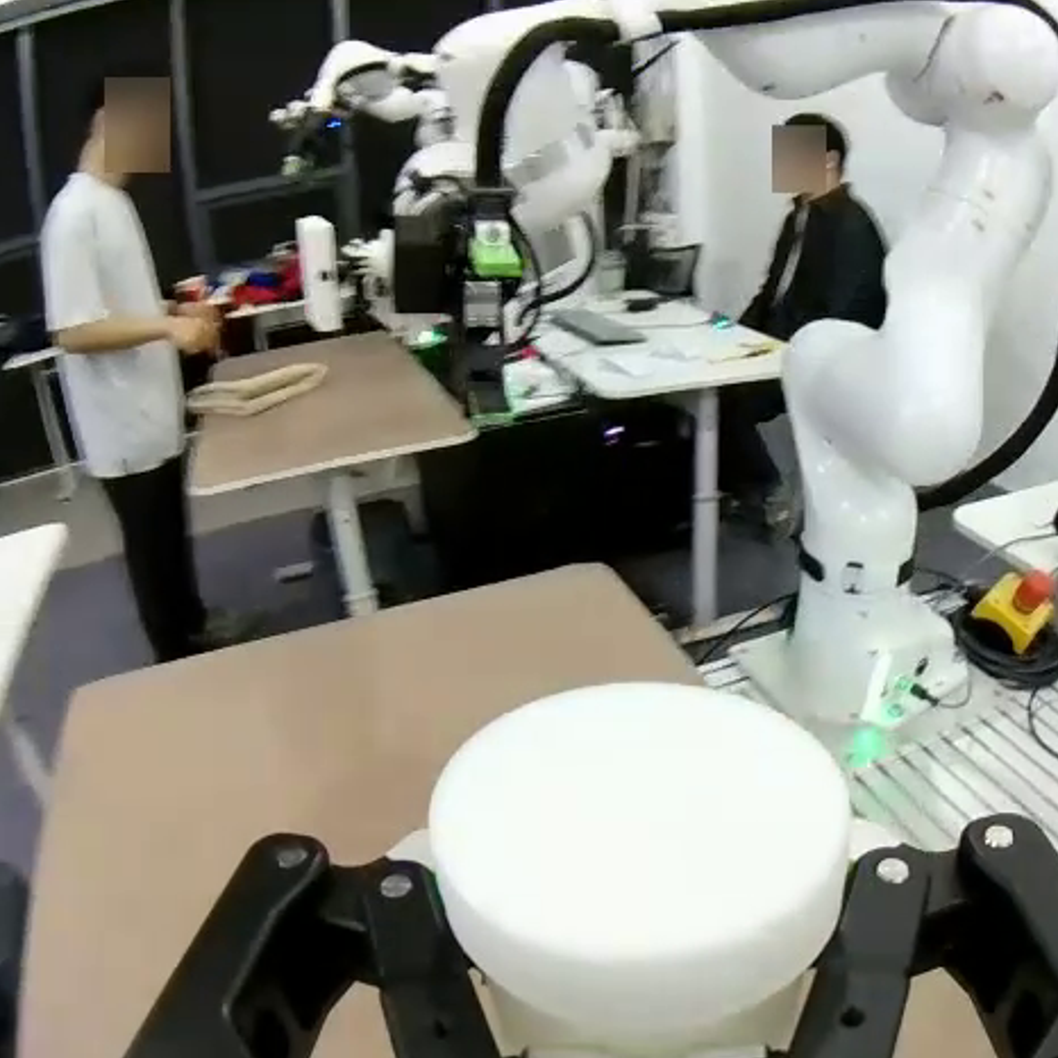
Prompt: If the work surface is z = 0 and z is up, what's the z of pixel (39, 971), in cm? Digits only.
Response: 0.0

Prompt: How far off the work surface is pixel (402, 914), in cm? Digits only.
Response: 35.0

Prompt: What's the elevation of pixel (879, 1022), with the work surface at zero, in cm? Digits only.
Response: 35.2

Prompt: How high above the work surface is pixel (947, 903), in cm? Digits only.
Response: 34.6

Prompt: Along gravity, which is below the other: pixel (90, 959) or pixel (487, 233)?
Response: pixel (90, 959)

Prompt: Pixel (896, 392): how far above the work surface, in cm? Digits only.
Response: 23.7

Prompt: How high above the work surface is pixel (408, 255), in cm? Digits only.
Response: 37.6

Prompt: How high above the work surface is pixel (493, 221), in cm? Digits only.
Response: 39.9

